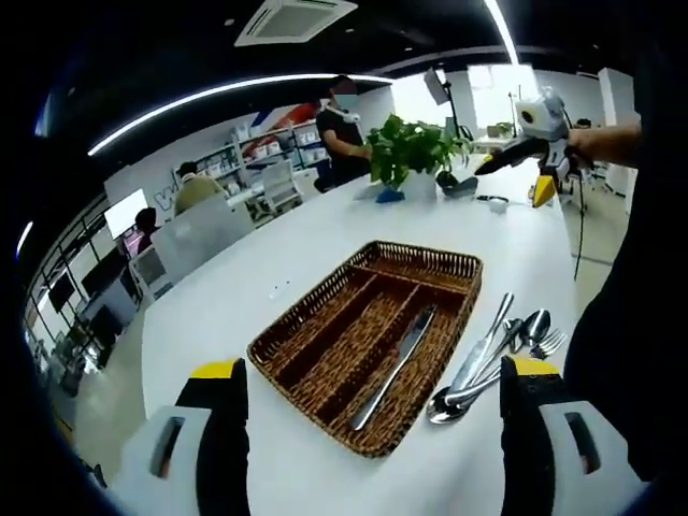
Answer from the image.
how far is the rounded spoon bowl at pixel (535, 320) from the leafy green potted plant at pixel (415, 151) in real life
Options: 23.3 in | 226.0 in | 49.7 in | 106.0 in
23.3 in
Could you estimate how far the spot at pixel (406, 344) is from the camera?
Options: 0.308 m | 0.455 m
0.308 m
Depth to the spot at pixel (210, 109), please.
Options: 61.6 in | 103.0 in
103.0 in
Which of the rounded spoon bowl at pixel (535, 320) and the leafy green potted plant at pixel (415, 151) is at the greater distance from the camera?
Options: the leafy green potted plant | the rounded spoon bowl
the leafy green potted plant
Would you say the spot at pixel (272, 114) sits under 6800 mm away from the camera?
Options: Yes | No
Yes
